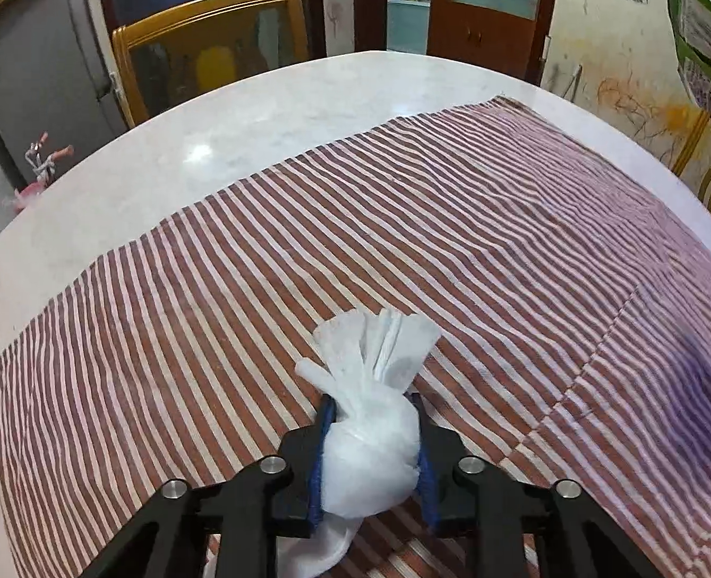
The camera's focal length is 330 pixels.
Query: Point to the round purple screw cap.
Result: no round purple screw cap in this image
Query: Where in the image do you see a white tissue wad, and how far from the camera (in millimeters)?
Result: (371, 460), 81 millimetres
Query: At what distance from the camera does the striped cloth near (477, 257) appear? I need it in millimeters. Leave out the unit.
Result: 166
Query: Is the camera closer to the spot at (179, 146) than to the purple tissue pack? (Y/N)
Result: not in this picture
